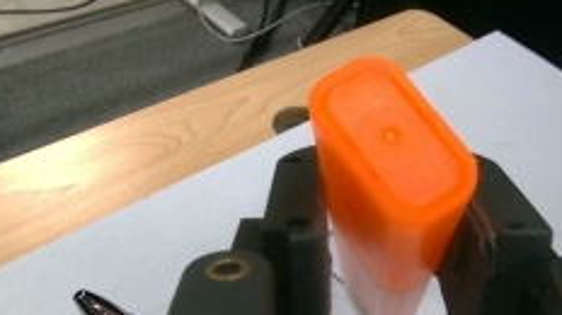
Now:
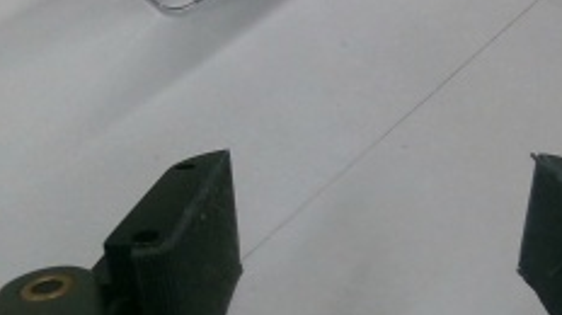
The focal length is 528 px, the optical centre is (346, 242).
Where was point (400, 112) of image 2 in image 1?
out of view
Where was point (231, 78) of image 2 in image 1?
out of view
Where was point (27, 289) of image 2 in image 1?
on the gripper
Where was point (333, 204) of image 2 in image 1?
out of view
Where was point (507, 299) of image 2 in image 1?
out of view
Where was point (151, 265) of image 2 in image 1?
on the gripper
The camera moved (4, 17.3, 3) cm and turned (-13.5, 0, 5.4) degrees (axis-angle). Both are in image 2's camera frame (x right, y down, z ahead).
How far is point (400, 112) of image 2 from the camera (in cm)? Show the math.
Match in image 1: out of view, so can't triangulate
Depth ~ 20.0 cm
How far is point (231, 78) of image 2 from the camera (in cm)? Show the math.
Match in image 1: out of view, so can't triangulate
Depth ~ 19.9 cm
